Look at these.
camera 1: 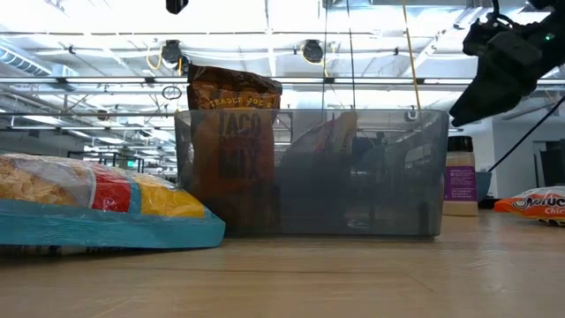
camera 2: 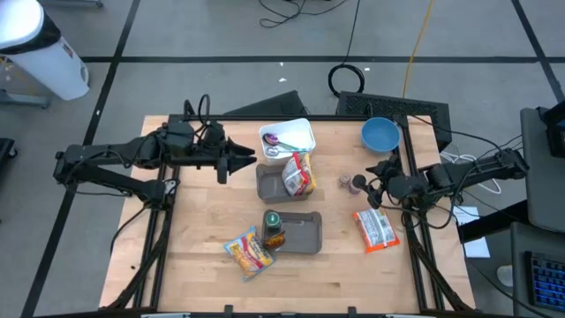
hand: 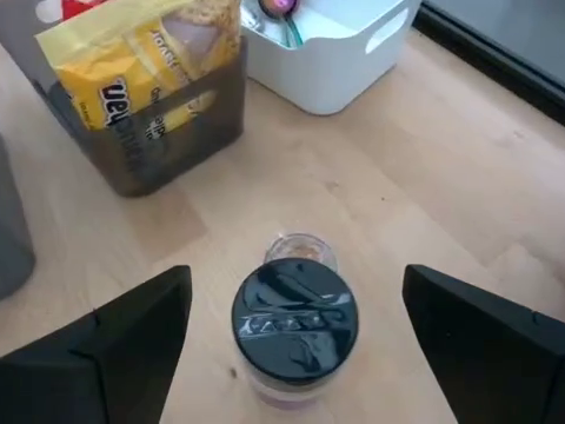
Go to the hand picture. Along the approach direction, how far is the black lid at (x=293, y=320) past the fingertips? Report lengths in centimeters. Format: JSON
{"answer_cm": 2.5}
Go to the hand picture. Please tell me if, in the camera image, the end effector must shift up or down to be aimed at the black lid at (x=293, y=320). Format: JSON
{"answer": "down"}
